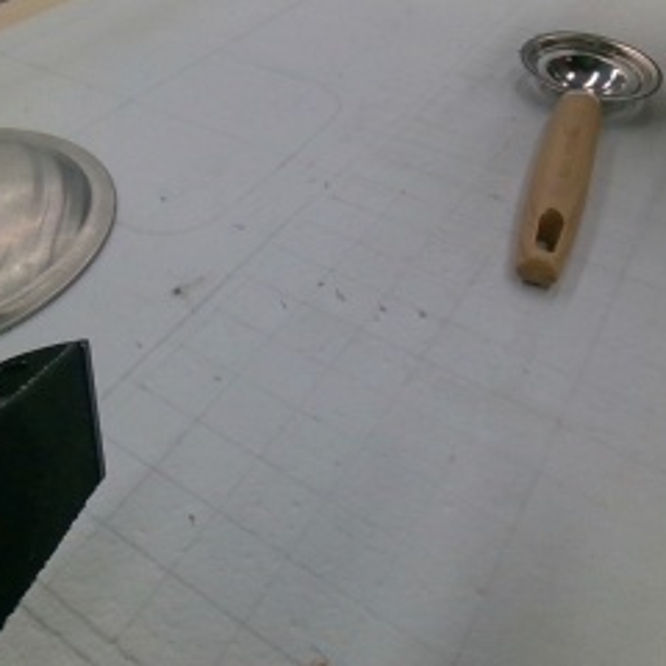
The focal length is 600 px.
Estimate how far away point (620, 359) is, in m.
0.20
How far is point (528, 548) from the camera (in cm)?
15.8
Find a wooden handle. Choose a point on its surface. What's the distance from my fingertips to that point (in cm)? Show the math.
Where the fingertips would meet: pixel (382, 367), depth ≈ 11.2 cm
Wooden handle: pixel (561, 173), depth ≈ 25.4 cm
Forward = object depth - fingertip depth = 25.4 - 11.2 = 14.2 cm
Right of the fingertips ≈ 9.0 cm
Down from the fingertips ≈ -7.4 cm
Total distance = √(forward² + right² + down²) = √(14.2² + 9.0² + (-7.4)²) = 18.4 cm
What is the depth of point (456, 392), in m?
0.19
